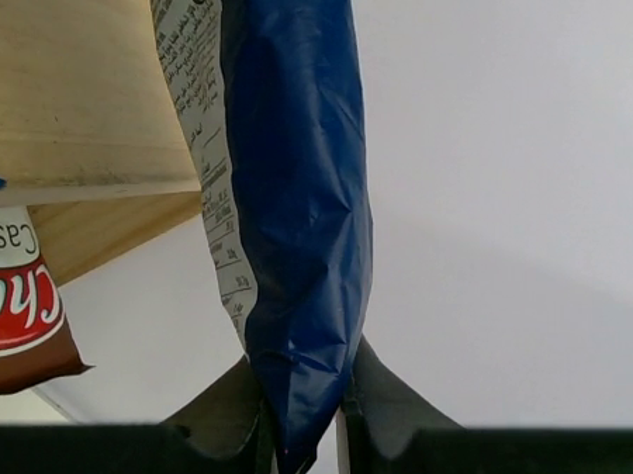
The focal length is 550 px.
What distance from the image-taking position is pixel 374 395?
0.091 m

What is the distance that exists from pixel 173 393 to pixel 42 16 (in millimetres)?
530

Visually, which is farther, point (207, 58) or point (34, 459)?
point (207, 58)

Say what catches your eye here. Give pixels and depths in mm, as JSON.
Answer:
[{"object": "blue bag", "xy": [294, 203], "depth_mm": 100}]

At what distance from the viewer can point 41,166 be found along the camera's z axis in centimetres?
15.1

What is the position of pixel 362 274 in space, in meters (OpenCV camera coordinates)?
(0.009, 0.007, 0.107)

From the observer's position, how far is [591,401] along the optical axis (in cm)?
62.3

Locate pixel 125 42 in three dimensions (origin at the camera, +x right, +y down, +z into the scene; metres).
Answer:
(-0.078, -0.079, 0.229)

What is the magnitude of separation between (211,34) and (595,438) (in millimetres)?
101

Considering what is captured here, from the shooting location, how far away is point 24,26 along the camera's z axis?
171 millimetres

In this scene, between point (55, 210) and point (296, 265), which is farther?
point (55, 210)

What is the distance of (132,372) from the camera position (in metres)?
0.622

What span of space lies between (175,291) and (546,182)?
0.370m

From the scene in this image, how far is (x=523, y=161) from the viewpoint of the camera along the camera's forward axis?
0.470 metres

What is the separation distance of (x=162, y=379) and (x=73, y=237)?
0.295 m

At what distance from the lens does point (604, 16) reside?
1.349ft

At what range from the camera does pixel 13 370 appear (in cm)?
32.1

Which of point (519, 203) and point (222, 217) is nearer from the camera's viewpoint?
point (222, 217)
